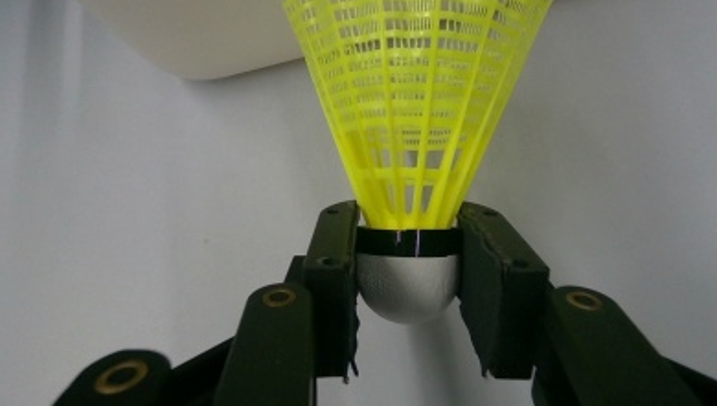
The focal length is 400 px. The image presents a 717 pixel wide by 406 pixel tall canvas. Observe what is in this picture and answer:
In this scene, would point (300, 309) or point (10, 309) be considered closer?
point (300, 309)

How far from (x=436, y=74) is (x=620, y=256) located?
0.319ft

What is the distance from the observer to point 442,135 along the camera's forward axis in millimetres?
83

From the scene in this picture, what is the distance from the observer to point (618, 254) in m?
0.129

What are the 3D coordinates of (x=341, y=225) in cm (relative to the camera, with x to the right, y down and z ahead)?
(-0.4, 0.5, 8.8)

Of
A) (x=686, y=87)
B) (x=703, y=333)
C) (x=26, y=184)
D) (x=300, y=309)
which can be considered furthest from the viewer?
(x=26, y=184)

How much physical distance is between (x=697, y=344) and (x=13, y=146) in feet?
0.918

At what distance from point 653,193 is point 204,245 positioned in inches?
6.39

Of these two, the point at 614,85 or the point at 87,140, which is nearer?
the point at 614,85

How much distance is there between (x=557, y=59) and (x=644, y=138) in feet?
0.142

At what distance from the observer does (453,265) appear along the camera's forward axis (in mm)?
90

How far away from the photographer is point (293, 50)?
0.156m

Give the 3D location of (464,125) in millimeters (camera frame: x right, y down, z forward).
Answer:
(22, -16, 83)

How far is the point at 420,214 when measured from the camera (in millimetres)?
89

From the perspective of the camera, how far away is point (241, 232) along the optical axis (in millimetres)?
154

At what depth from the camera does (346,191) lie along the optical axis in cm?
15.2

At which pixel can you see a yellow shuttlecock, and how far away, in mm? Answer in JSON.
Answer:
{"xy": [418, 101], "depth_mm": 80}

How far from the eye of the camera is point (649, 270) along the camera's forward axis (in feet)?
0.413
